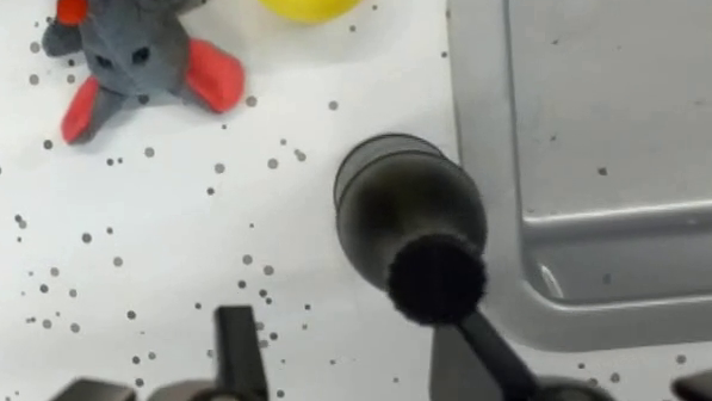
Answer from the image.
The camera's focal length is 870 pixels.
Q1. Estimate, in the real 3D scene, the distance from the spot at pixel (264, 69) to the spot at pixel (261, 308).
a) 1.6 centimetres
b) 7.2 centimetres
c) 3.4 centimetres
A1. b) 7.2 centimetres

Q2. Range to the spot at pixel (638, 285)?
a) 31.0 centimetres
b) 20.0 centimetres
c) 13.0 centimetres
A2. a) 31.0 centimetres

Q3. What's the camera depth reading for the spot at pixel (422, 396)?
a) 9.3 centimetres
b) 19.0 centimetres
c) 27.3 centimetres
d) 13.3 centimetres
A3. c) 27.3 centimetres

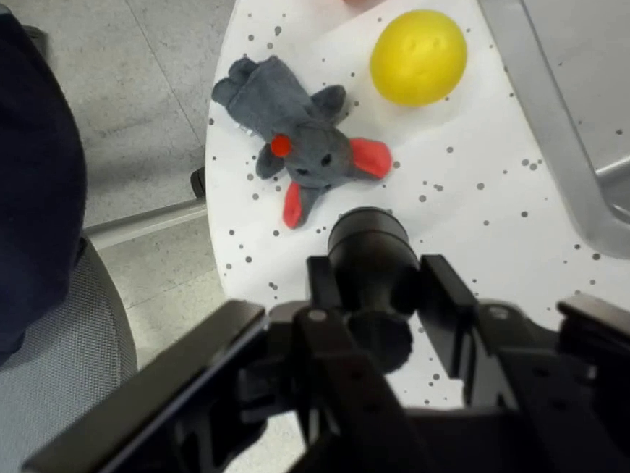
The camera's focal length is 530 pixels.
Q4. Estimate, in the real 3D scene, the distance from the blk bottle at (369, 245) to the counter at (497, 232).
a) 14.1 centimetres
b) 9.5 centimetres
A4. b) 9.5 centimetres

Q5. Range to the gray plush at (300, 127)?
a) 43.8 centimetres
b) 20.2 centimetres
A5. b) 20.2 centimetres

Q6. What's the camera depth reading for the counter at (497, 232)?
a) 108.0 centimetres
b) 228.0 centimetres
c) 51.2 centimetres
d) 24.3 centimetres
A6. d) 24.3 centimetres

